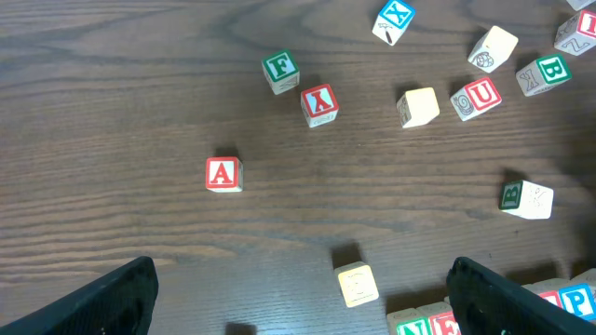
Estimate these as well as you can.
**teleop here, will the green-lettered cube @ column 280, row 66 fit between the pads at 4.7 cm open?
A. No
B. Yes**
B

**The yellow-faced cube @ column 355, row 274 — how wide is it in reality?
A. 3 cm
B. 5 cm
C. 2 cm**
A

